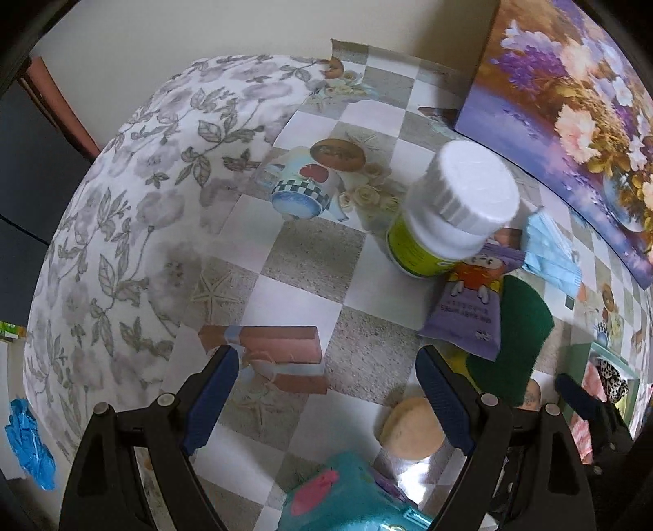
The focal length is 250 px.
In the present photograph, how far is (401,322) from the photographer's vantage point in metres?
0.180

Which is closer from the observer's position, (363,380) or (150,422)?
(150,422)

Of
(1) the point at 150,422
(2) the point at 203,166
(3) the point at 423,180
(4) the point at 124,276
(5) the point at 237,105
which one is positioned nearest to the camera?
(1) the point at 150,422

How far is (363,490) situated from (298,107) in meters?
0.344

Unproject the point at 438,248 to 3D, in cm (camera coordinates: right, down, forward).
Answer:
(6.3, -1.8, 12.8)

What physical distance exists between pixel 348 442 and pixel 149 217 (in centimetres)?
27.1

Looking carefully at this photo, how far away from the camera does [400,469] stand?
150 millimetres

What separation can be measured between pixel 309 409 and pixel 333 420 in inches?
0.77

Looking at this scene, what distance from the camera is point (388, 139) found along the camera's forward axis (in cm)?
22.5

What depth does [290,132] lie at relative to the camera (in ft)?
0.741

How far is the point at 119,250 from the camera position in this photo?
0.634 feet

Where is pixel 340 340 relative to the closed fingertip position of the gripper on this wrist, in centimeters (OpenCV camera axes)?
(1.1, 0.9, 4.6)

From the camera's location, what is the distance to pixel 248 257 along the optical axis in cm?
19.1

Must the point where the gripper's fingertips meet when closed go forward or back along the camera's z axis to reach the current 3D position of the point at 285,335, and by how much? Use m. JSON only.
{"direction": "forward", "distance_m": 0.046}

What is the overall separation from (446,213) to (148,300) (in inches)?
9.12

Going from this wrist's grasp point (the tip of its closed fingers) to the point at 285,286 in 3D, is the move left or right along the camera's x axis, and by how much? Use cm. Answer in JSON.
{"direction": "left", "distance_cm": 3.0}

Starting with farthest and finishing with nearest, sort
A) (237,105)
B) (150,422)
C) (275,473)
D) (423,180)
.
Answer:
(237,105)
(275,473)
(423,180)
(150,422)

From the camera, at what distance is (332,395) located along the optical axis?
0.166 metres

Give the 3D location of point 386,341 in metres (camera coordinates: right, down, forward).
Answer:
(0.045, 0.045, 0.177)

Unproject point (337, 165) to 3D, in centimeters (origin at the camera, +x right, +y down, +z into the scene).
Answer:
(1.1, -10.6, 21.4)

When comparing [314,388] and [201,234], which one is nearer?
[314,388]

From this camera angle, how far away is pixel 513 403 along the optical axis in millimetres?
136

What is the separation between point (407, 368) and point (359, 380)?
0.037 metres

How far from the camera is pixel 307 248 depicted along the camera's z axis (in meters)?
0.194

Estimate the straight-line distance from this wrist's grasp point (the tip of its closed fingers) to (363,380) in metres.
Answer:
0.061

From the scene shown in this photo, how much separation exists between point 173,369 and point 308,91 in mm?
335

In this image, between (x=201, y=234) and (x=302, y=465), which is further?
(x=201, y=234)
